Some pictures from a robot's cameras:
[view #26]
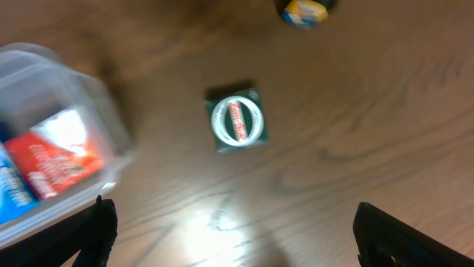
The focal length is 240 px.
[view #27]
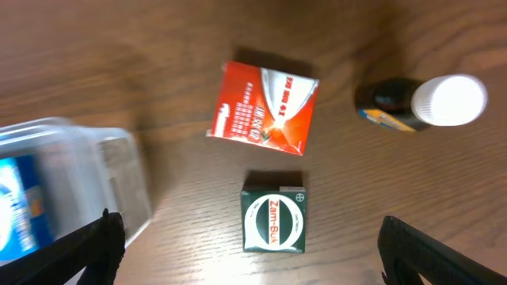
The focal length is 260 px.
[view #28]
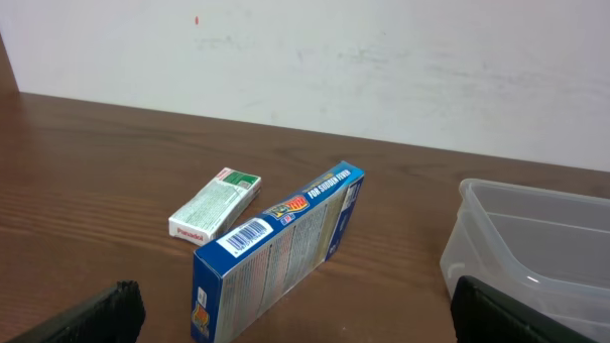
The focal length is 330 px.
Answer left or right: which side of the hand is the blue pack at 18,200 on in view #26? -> left
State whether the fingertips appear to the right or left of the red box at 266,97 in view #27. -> left
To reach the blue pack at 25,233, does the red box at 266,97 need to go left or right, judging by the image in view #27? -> left
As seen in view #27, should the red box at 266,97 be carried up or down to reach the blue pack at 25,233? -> down
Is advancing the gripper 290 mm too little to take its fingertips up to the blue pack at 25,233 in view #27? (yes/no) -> No.
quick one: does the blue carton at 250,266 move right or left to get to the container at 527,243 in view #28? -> right
